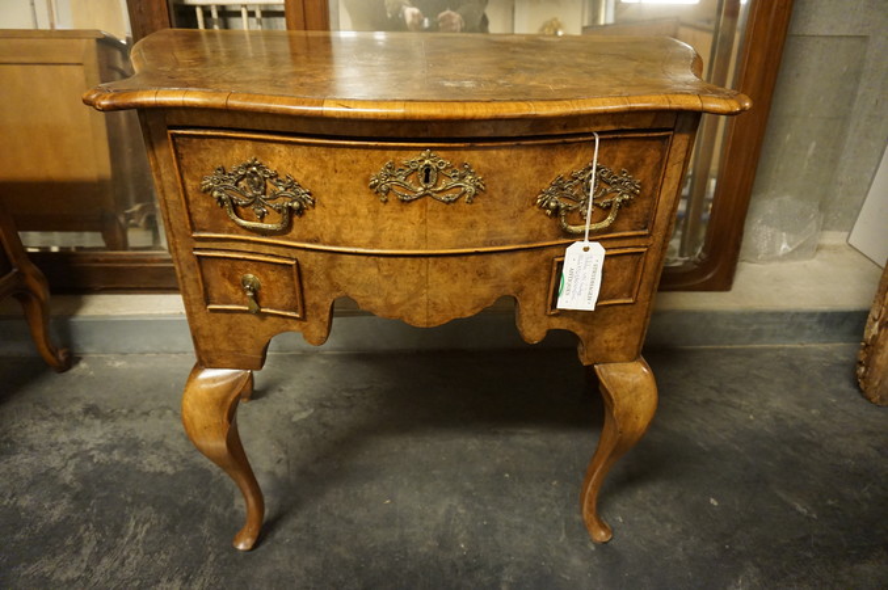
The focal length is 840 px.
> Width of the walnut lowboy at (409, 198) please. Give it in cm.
65.6 cm
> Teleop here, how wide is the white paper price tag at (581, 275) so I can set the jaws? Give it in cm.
5.0 cm
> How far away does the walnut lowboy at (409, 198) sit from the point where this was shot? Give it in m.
1.001 m
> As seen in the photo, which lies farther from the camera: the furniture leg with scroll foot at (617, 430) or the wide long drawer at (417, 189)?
the furniture leg with scroll foot
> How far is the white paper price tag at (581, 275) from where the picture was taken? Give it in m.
1.078 m
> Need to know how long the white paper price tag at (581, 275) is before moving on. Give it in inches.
3.5 in
